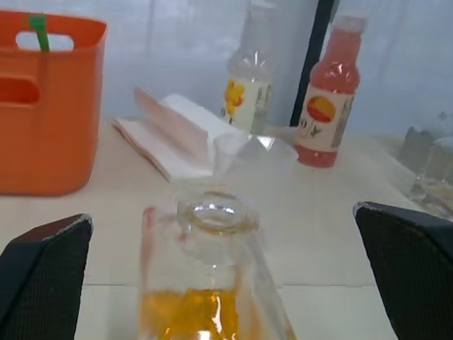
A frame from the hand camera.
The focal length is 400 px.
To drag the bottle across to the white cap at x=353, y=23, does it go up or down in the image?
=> Up
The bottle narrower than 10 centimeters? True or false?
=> True
